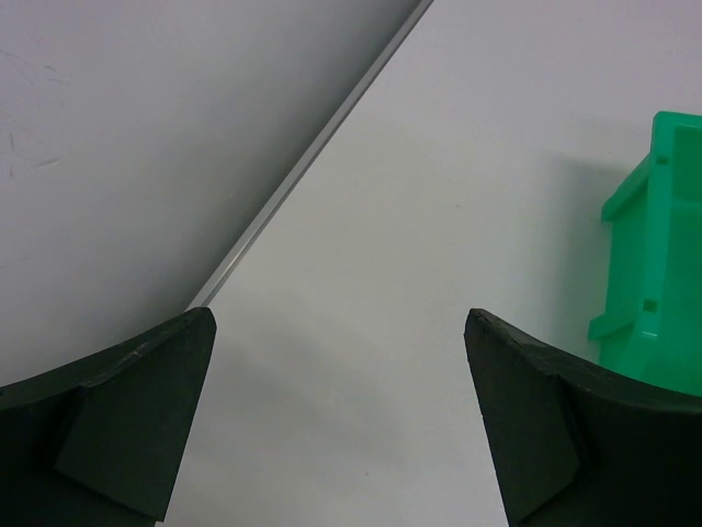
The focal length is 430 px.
the spot at pixel (63, 110) distance from the spot at pixel (192, 488) (cm) = 25.9
the spot at pixel (406, 35) distance from the spot at pixel (575, 469) (cm) = 42.8
the spot at pixel (94, 384) distance from the spot at pixel (344, 268) (cm) = 25.2
